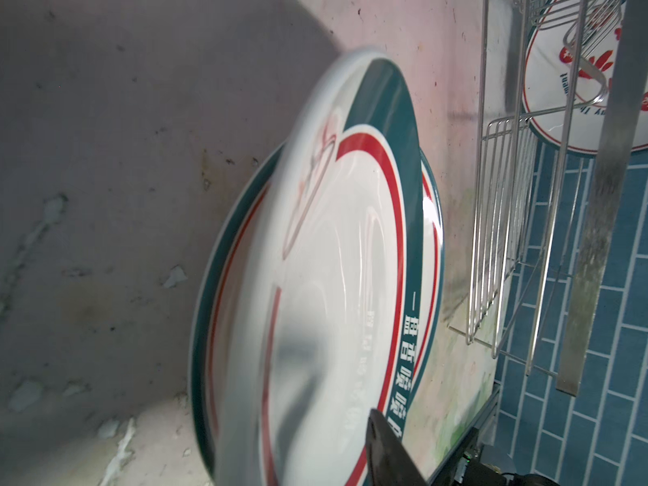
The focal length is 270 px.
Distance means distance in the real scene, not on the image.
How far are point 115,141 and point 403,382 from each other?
208 mm

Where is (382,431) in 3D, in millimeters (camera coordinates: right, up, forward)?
(18, -53, 79)

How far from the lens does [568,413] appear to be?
58.0 cm

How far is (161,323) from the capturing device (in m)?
0.096

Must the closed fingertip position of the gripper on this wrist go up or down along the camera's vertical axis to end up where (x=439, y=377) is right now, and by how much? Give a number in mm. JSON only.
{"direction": "down", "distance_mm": 96}

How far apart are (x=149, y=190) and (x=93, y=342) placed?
4.8cm

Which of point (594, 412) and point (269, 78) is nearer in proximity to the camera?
point (269, 78)

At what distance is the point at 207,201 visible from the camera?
105 millimetres

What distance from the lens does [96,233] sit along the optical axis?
8.1 cm

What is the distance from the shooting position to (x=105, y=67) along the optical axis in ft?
0.267

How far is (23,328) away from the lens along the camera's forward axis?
0.071m

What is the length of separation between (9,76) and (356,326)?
0.151 meters

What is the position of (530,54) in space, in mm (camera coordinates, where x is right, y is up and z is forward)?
(249, 211, 355)

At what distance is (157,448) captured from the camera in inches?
3.81

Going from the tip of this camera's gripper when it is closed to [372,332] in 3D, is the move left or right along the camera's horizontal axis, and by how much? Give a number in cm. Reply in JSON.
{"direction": "right", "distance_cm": 3.3}

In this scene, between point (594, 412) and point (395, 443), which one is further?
point (594, 412)

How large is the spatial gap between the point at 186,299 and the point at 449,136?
0.257 meters

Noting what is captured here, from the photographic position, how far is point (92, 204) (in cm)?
8.1

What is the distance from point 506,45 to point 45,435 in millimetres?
493

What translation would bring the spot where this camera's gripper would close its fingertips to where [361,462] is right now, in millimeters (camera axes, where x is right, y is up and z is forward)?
(27, -70, 71)

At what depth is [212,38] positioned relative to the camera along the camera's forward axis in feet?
0.336

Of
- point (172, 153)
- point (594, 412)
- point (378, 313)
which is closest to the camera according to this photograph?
point (172, 153)

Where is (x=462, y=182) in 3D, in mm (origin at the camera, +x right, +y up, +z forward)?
(148, 59, 301)

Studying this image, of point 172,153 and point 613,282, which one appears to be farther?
point 613,282

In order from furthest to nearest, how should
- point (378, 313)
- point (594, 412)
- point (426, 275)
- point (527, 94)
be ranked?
point (594, 412) > point (527, 94) > point (426, 275) > point (378, 313)

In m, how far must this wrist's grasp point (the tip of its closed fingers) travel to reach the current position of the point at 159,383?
0.059
